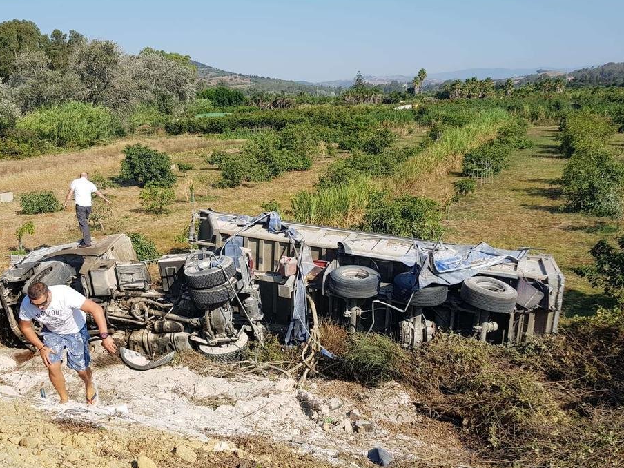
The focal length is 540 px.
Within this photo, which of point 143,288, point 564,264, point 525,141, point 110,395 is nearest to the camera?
point 110,395

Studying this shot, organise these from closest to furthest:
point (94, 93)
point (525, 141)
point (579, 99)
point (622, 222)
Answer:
point (622, 222), point (525, 141), point (94, 93), point (579, 99)

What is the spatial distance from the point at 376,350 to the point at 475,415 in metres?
1.32

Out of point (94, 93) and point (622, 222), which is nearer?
point (622, 222)

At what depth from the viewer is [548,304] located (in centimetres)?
679

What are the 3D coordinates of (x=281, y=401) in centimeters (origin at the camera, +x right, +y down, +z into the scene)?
(-35, 195, 632)

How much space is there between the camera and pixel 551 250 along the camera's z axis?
12.8 meters

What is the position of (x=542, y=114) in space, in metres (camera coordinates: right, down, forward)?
(17.51, -9.06, 41.47)

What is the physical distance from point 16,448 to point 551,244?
39.9 ft

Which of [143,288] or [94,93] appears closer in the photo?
[143,288]

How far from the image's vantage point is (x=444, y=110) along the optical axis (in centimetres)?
4267

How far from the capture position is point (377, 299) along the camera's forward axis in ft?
23.7

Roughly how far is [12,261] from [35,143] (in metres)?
25.9

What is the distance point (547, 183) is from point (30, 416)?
1979cm

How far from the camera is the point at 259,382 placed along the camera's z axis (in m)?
6.75

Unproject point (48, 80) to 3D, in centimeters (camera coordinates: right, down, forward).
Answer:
(-1847, -1077, 3784)

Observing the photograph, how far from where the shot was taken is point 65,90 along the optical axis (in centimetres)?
3751

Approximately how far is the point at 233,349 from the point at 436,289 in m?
2.74

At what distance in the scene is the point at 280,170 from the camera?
2404 cm

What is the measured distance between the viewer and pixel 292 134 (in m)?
29.1

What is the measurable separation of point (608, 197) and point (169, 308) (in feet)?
43.1

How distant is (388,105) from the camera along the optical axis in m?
59.1

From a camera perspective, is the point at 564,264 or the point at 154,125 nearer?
the point at 564,264
